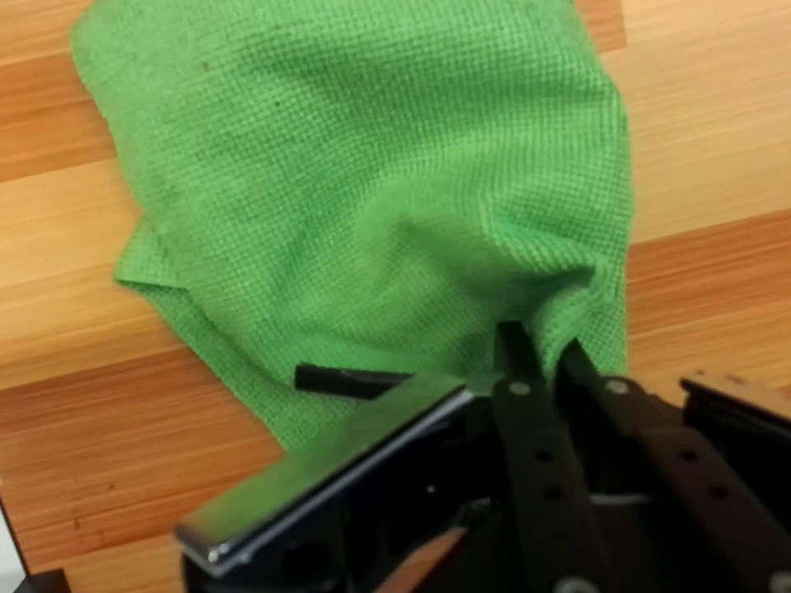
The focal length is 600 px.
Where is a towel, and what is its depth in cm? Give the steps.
Pixel: (310, 165)
Endpoints: (138, 225), (631, 225)
Size in the image = 631 - 138 = 493 px
True size ≈ 14.2 cm
Depth = focal length * true size / size in the image = 600 * 14.2 / 493 = 17.3 cm
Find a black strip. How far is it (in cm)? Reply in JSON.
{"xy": [347, 381], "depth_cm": 17.3}
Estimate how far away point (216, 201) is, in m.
0.166
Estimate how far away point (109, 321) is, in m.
0.188
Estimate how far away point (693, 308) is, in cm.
20.3
